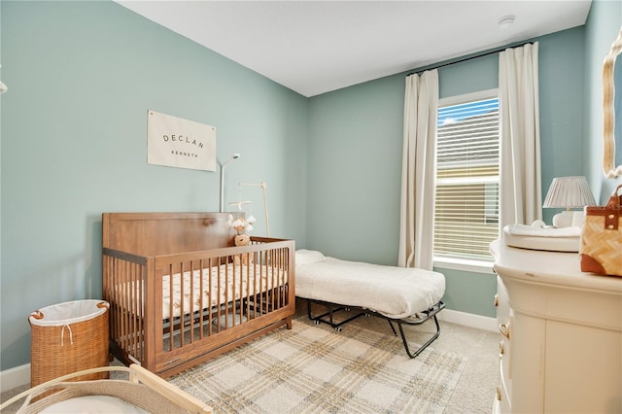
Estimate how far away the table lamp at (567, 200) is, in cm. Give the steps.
Edges: (543, 202), (595, 202)
True size ≈ 30.9 cm
Apparent size = 595 − 543 = 52 px
Focal length ≈ 300 px
Depth = focal length × true size / apparent size = 300 × 30.9 / 52 = 178.3 cm
